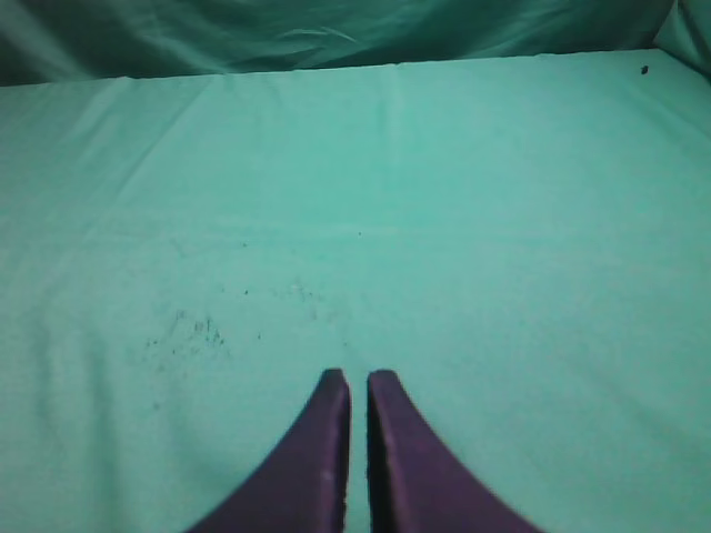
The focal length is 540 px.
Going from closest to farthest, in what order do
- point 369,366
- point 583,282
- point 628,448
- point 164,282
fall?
point 628,448, point 369,366, point 583,282, point 164,282

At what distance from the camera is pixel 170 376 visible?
298 mm

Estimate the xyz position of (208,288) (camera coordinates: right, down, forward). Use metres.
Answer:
(-0.097, 0.027, 0.355)

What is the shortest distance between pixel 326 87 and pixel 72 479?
0.464 metres

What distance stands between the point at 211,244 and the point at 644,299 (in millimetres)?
281

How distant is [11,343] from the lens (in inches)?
13.19

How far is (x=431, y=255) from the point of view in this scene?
35.5 cm

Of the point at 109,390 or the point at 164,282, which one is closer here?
the point at 109,390

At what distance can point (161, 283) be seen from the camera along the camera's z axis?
14.32 inches

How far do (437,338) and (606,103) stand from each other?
330 mm

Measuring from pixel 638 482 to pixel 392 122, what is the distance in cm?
37.4

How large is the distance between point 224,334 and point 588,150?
1.039 feet

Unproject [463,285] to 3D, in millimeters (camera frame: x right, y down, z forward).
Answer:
(64, 24, 330)

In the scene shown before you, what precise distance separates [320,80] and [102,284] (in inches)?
14.14

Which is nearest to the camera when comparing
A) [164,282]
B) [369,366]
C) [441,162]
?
[369,366]

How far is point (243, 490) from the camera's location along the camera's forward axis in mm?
70

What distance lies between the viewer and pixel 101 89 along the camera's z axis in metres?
0.689

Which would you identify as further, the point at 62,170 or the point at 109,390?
the point at 62,170

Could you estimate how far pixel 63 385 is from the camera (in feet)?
0.991

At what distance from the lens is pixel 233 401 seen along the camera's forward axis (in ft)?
0.918

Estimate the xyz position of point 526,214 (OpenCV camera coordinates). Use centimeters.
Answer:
(11.7, -2.2, 38.1)

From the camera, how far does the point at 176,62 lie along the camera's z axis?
73.0 cm

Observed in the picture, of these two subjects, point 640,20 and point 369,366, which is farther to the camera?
point 640,20
